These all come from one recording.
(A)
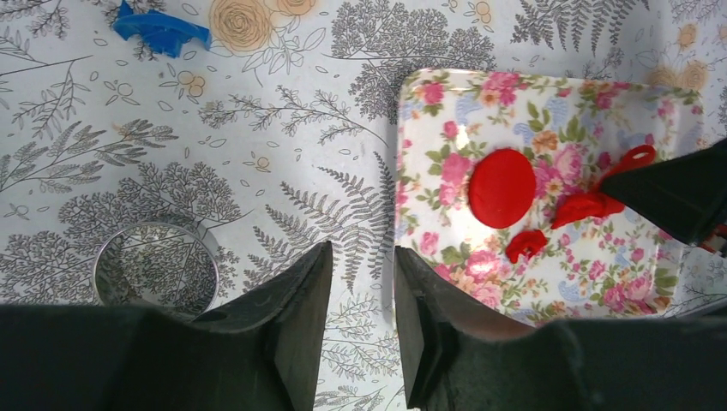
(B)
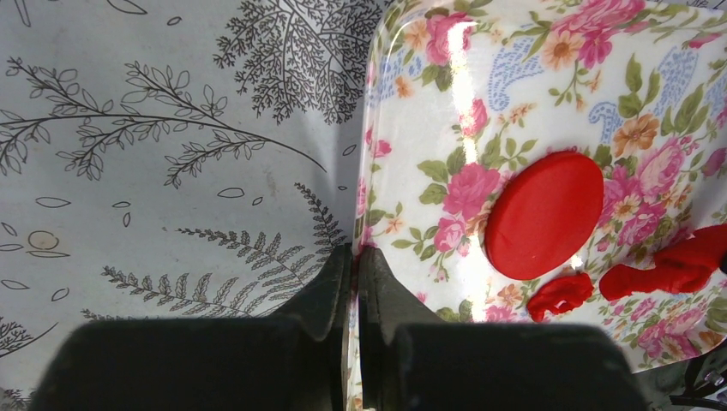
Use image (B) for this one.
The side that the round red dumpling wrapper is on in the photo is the right.
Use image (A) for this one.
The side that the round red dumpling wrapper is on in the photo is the right.
